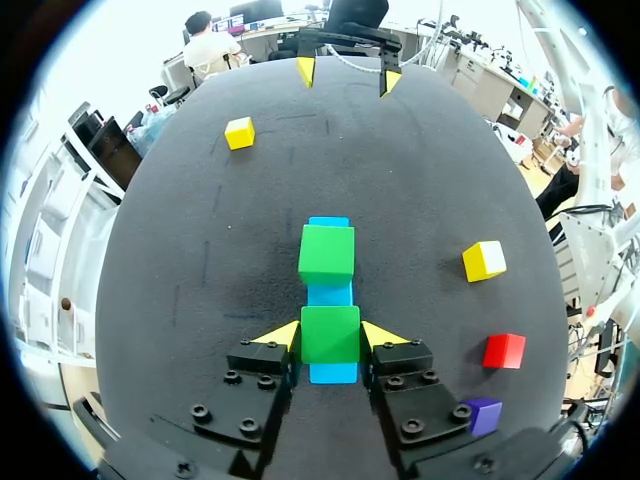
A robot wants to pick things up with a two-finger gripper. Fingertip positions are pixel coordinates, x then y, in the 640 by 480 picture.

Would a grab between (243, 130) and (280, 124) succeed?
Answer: No

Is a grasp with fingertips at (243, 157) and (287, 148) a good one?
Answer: No

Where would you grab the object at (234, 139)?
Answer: [[224, 142], [261, 134]]

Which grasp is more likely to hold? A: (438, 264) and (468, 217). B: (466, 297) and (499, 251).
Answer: B

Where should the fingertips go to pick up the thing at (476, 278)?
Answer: [[461, 289], [490, 240]]

